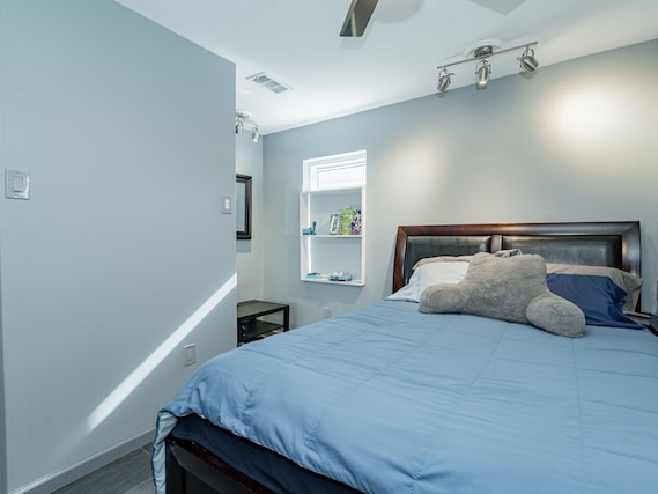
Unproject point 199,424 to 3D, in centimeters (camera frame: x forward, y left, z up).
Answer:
(121, 45, -62)

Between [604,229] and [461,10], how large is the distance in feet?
5.33

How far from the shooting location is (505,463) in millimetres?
670

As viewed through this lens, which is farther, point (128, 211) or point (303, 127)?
point (303, 127)

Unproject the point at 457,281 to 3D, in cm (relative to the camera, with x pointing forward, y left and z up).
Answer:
(225, -84, -23)

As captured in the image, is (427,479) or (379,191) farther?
(379,191)

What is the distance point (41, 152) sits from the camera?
160cm

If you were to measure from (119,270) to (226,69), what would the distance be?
5.04ft

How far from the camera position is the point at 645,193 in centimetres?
218

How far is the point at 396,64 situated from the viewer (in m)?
2.45

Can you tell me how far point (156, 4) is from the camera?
1.86 meters

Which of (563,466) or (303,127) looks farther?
(303,127)

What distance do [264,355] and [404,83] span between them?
242 centimetres

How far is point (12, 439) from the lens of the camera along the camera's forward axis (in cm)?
152

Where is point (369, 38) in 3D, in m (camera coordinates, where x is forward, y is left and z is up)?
(2.14, -0.25, 1.29)

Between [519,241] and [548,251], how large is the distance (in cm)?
19

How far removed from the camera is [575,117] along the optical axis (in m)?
2.37

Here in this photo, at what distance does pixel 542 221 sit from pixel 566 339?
1256mm

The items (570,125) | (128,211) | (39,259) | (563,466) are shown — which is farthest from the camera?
(570,125)

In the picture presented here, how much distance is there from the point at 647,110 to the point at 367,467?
2723 mm

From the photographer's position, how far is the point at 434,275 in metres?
2.38

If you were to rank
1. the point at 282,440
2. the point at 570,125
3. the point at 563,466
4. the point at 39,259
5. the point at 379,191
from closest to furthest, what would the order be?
the point at 563,466
the point at 282,440
the point at 39,259
the point at 570,125
the point at 379,191

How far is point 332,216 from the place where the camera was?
360cm
